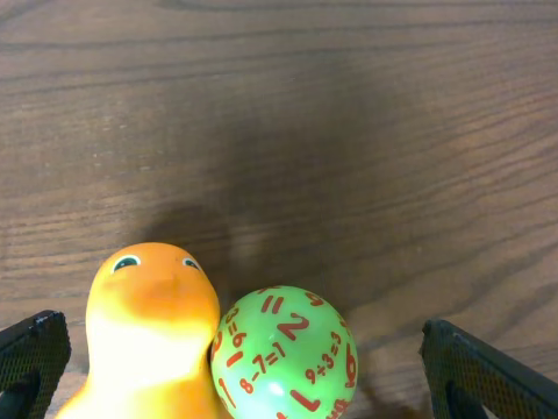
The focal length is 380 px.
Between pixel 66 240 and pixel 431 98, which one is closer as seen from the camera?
pixel 66 240

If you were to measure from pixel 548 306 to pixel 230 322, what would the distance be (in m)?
0.18

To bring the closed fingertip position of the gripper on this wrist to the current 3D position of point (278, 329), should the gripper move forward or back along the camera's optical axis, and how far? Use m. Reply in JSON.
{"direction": "forward", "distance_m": 0.058}

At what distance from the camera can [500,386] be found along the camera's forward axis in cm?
7.3

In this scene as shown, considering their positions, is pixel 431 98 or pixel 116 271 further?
pixel 431 98

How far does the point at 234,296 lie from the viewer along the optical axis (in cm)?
21.3

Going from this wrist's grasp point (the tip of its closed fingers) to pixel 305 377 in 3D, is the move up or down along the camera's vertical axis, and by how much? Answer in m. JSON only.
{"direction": "down", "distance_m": 0.030}

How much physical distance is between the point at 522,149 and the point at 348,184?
11.3 cm

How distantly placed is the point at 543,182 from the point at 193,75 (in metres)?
0.23

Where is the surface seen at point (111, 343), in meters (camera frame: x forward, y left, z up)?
(0.147, 0.068, -0.055)

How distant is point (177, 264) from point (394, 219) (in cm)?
13.4

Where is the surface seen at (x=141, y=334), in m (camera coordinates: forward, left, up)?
(0.146, 0.055, -0.050)

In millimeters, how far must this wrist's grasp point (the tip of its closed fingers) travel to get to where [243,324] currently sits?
65

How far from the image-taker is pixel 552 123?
25.6 centimetres

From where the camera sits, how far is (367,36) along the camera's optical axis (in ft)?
0.86

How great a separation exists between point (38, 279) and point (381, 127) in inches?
8.97

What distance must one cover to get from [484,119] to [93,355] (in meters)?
0.26

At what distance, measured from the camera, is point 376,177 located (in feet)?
0.78

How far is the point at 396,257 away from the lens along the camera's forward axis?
0.23 m

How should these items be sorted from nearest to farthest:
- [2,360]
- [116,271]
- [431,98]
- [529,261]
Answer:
1. [2,360]
2. [116,271]
3. [529,261]
4. [431,98]

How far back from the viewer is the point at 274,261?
0.22 meters

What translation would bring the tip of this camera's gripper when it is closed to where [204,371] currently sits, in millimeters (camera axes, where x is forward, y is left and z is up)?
(74, 25, -39)

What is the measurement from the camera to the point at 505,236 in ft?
0.77

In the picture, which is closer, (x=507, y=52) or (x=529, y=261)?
(x=529, y=261)

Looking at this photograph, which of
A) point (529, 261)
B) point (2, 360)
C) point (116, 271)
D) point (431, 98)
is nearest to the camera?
point (2, 360)

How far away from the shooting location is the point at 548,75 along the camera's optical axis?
265 millimetres

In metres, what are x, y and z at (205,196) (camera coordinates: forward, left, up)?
(0.226, 0.045, 0.008)
